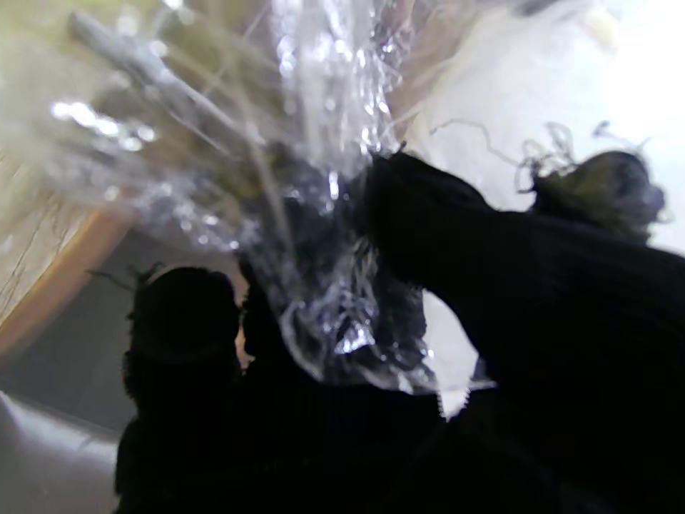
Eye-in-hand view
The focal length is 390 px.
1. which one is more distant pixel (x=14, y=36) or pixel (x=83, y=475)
Pixel (x=83, y=475)
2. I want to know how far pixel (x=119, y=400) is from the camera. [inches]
15.5 in
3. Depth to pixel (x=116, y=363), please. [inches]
16.0 in
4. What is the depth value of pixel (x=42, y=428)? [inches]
14.7 in
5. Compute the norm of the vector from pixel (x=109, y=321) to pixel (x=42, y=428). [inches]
4.2 in
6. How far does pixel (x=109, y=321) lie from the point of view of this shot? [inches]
16.4 in
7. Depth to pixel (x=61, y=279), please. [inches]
16.1 in
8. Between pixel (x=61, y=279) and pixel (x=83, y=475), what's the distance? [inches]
7.4 in
